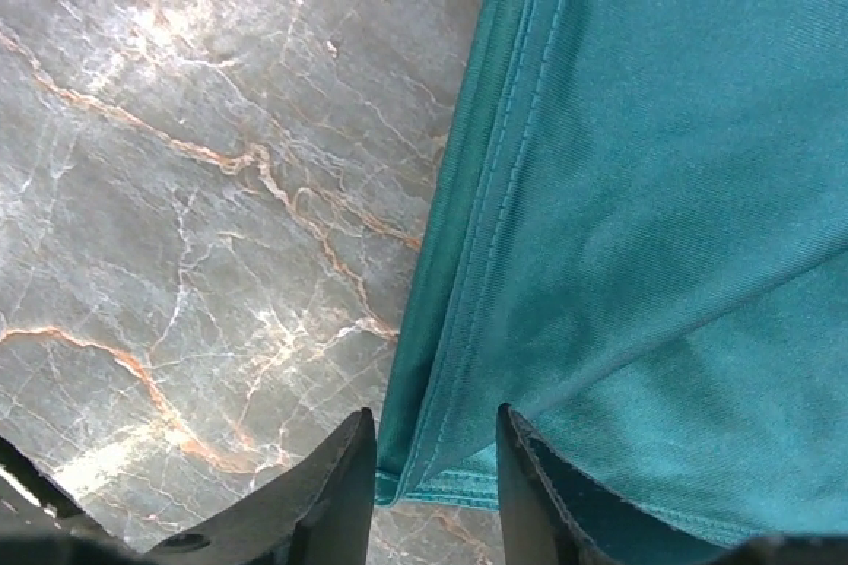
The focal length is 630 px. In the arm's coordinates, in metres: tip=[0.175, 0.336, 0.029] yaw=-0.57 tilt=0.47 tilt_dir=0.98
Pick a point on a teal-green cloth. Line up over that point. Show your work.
Teal-green cloth: at (739, 276)
Spot straight below the gripper: (435, 402)
Offset right in the image ≈ 0.072 m
Offset up in the image ≈ 0.033 m
Image right, in the arm's axes = (cos(yaw), sin(yaw)) = (cos(-0.57), sin(-0.57)) = (0.842, -0.540)
Image up, in the arm's axes = (-sin(yaw), cos(yaw)) = (0.540, 0.842)
Move = offset right × image right + offset up × image up = 0.072 × (0.842, -0.540) + 0.033 × (0.540, 0.842) = (0.078, -0.011) m
Goal = tip + move = (0.175, 0.336) + (0.078, -0.011) = (0.253, 0.325) m
Distance to move = √(0.078² + (-0.011)²) = 0.079 m
Lined up before the move (within 0.02 m)? 0.079 ≥ 0.02, so no
